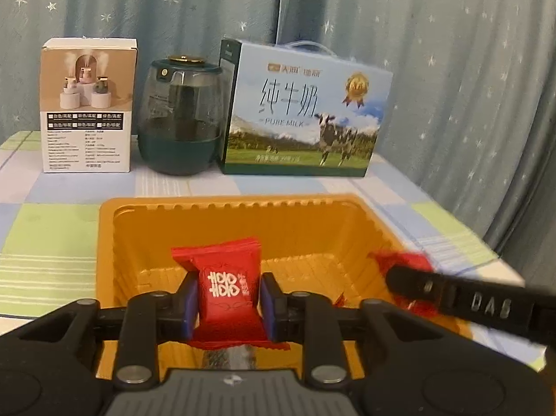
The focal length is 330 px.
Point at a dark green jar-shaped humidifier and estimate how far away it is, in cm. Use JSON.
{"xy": [182, 109], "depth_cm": 44.5}
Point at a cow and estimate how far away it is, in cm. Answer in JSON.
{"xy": [328, 130], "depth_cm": 52.4}
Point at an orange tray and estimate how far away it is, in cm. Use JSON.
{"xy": [318, 241], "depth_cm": 35.8}
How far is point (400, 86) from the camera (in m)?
0.739
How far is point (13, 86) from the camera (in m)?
0.559
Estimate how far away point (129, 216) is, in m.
0.285
